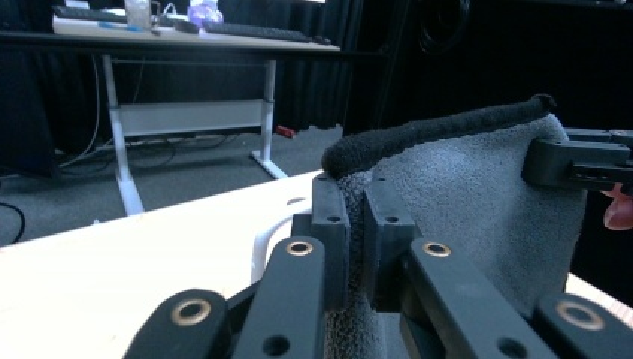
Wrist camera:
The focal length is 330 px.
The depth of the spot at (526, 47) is 110 cm.
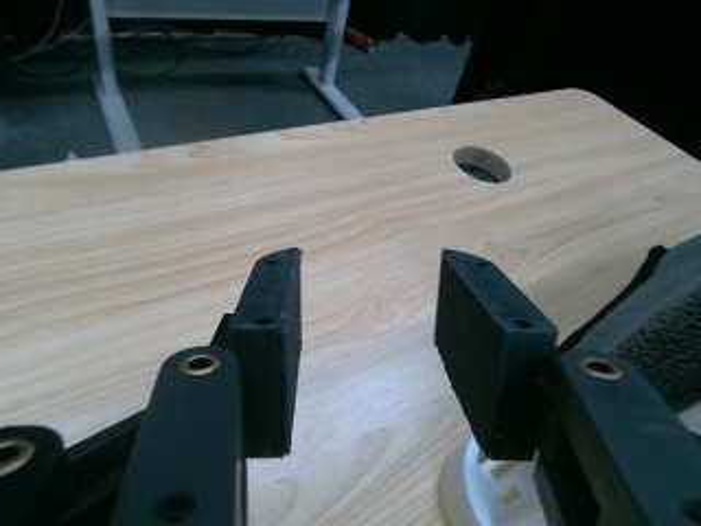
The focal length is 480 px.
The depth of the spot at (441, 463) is 22 cm.
